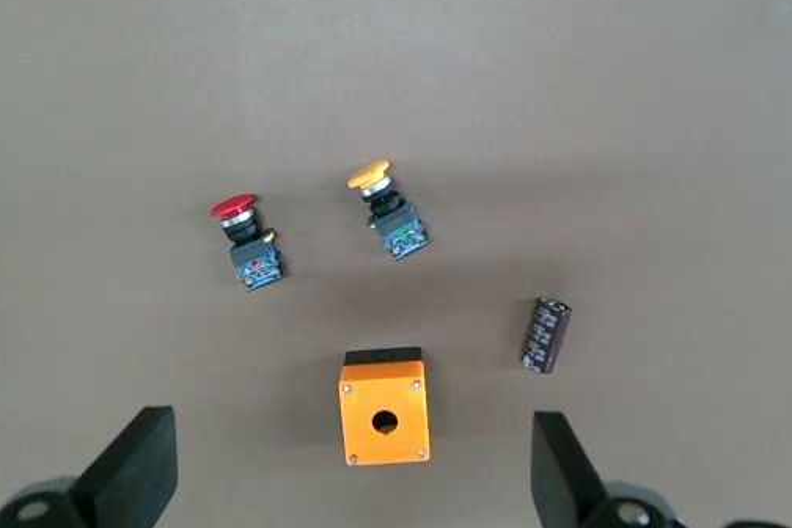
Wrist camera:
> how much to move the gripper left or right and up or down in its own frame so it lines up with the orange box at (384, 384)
0.1 cm right, 12.8 cm down
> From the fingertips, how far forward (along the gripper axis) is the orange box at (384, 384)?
about 32.8 cm
